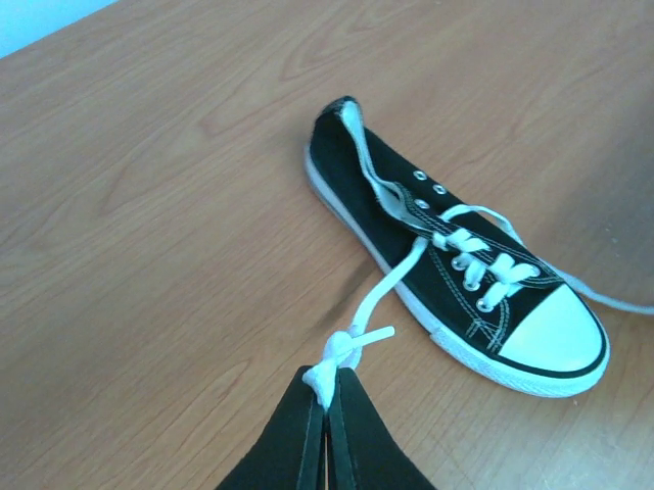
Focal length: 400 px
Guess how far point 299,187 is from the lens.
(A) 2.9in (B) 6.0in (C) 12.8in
C
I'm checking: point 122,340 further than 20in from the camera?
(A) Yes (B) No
B
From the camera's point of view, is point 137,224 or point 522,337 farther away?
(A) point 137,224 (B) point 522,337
A
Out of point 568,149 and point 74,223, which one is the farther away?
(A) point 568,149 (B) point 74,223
A
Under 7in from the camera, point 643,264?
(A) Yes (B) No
B
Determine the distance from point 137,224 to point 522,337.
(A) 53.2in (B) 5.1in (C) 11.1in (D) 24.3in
C
